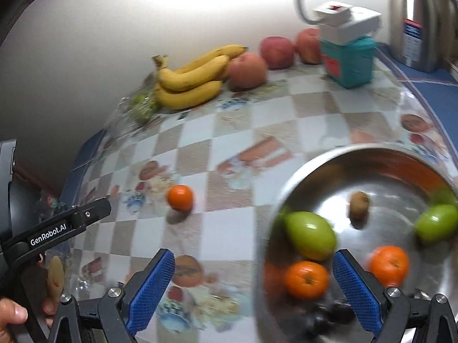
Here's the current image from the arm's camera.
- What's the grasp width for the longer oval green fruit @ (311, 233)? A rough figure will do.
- 4 cm.
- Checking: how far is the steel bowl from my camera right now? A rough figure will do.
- 18 cm.
